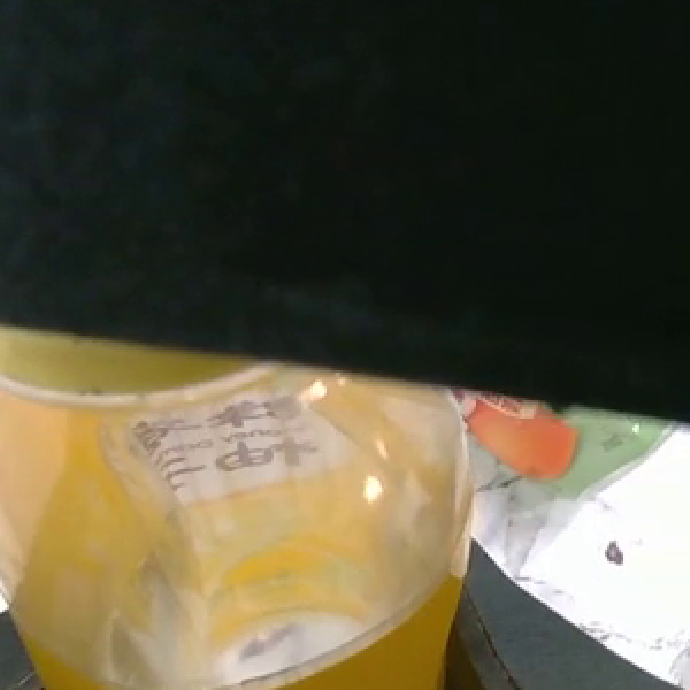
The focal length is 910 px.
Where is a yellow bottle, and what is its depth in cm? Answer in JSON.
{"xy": [231, 553], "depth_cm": 7.5}
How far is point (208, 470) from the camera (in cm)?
7.1
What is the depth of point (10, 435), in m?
0.071
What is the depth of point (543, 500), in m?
0.372
